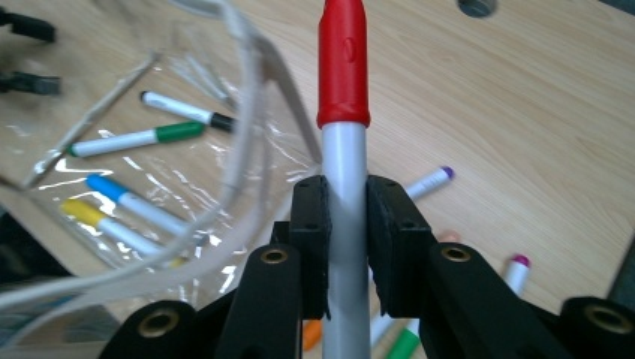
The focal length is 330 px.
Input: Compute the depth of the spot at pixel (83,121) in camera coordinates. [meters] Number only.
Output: 0.350
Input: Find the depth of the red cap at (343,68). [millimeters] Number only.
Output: 110
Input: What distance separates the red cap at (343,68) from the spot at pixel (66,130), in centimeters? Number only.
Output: 37.2
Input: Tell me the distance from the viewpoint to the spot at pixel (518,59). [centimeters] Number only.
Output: 37.1
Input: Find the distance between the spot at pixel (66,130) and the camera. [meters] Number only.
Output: 0.352
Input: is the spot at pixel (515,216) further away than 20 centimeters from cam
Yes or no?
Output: yes
